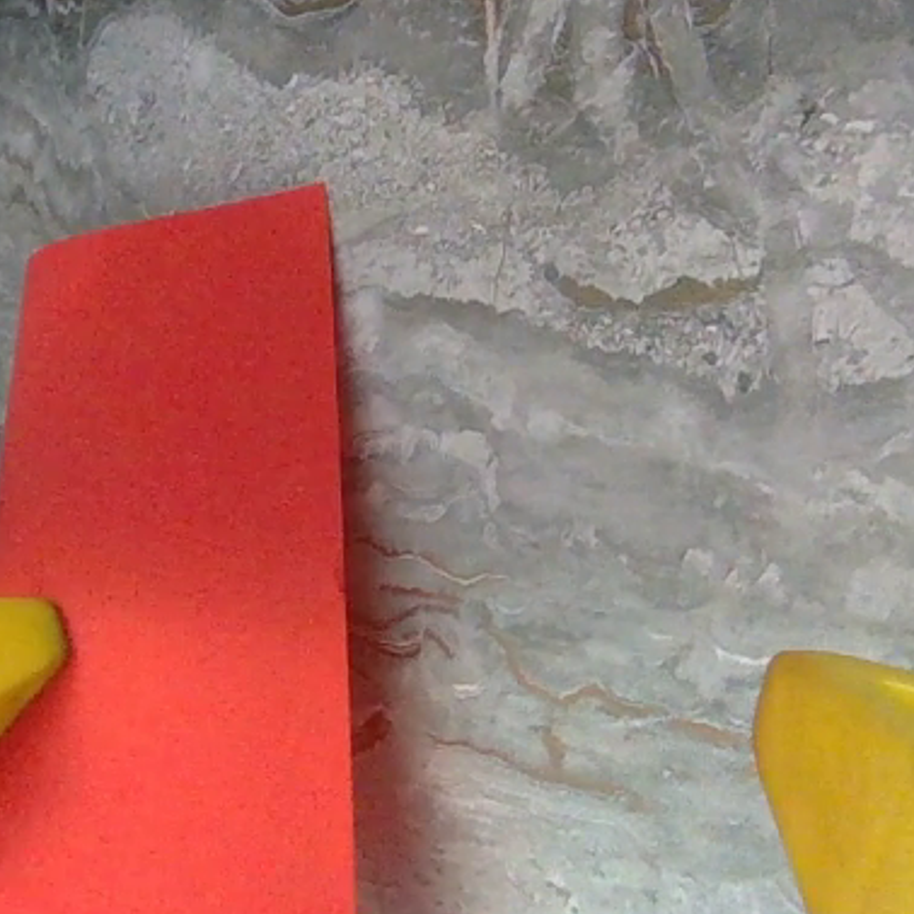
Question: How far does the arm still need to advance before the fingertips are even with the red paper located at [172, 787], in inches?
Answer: I'd say 2.6 inches.

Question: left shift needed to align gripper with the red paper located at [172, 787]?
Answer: Yes

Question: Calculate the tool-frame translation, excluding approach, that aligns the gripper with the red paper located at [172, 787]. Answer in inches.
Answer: You'd move 1.2 inches to the left and 3.6 inches down.

